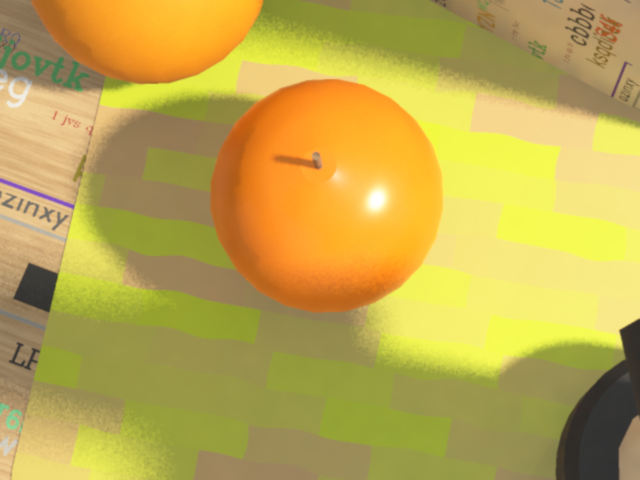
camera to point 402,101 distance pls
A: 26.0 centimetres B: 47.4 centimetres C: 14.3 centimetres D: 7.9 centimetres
B

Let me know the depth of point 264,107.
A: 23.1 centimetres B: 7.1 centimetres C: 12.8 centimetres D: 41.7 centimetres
D

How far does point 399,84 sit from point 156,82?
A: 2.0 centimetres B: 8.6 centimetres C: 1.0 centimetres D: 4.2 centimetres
B

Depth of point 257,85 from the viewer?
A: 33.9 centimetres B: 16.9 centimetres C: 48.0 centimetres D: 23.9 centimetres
C

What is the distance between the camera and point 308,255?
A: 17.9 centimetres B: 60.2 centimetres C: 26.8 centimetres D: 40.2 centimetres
D

